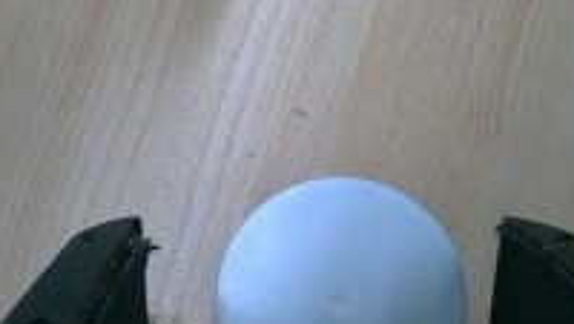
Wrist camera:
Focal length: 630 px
[request] Is the point at [386, 319] nearer the camera than the point at [391, 153] is? True or false?
[reply] true
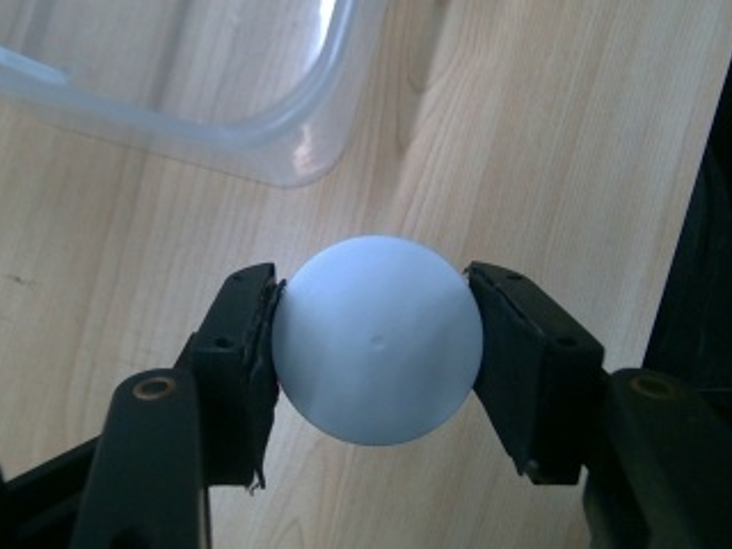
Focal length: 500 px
[request] Is the point at [479, 60] nearer the camera than the point at [609, 406] is? True or false?
[reply] false
